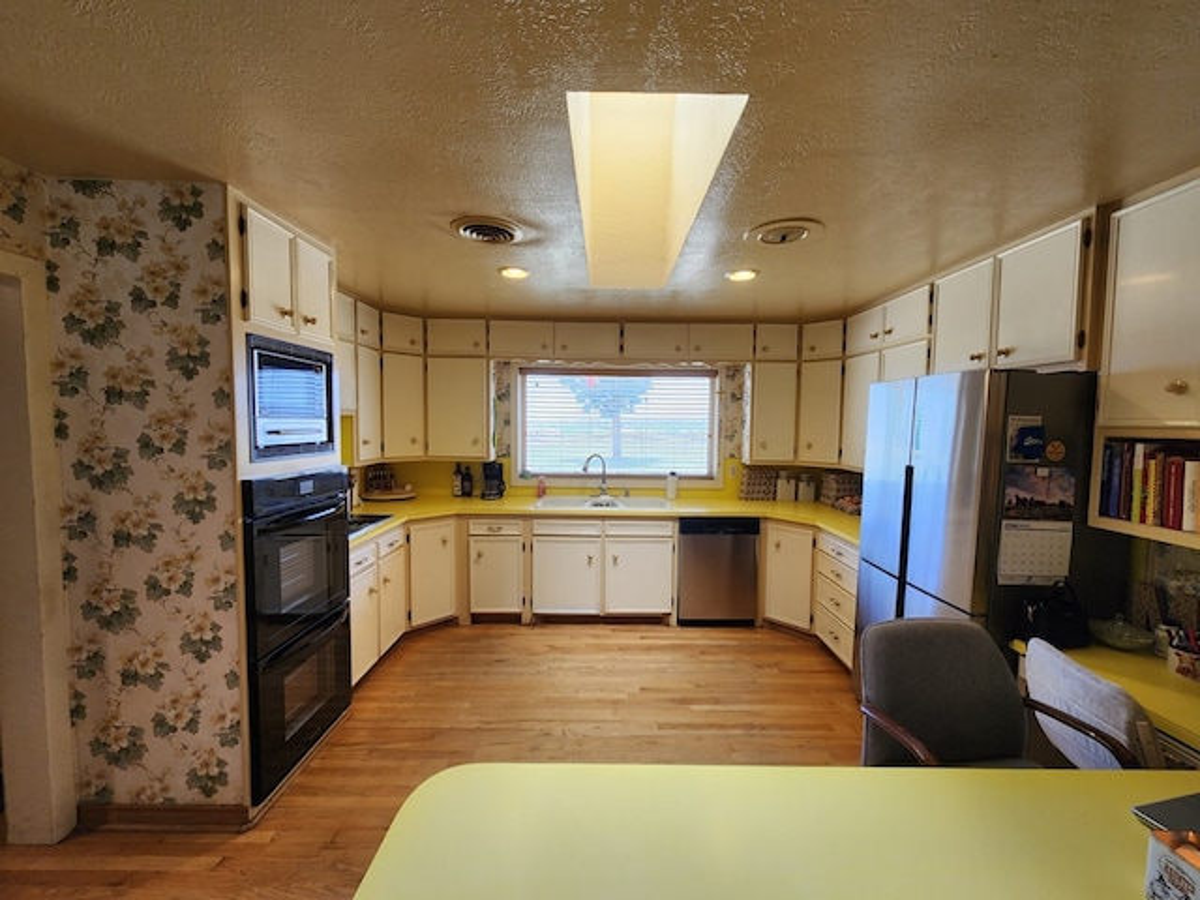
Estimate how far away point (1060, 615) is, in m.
1.779
